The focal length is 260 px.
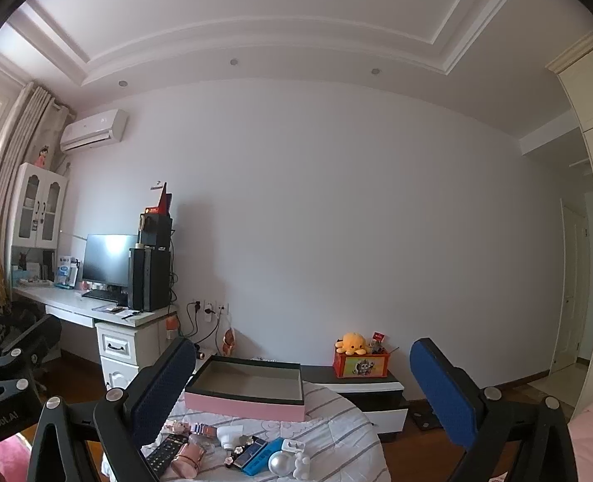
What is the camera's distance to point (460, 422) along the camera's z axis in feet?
0.179

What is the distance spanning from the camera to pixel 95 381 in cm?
129.7

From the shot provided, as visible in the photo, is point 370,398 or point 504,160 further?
point 504,160

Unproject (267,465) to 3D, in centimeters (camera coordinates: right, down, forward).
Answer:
(-5.2, 37.0, 30.3)

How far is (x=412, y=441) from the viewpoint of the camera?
109.5cm

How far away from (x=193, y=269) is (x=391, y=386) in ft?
4.708

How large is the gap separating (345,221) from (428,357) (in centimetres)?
161.1

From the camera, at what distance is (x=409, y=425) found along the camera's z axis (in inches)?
50.97

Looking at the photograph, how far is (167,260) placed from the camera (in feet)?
4.886

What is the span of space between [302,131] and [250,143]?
38.5cm

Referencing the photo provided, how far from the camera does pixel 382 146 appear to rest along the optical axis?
1.742m

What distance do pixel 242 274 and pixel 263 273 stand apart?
13.8 cm

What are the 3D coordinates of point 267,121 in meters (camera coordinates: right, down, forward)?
(-0.216, -0.884, 1.741)

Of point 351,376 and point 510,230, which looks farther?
point 510,230

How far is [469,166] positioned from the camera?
1.759 meters

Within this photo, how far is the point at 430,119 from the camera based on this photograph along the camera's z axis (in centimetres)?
179.4

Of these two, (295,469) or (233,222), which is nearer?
(295,469)

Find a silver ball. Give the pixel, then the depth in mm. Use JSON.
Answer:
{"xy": [282, 463], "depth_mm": 285}
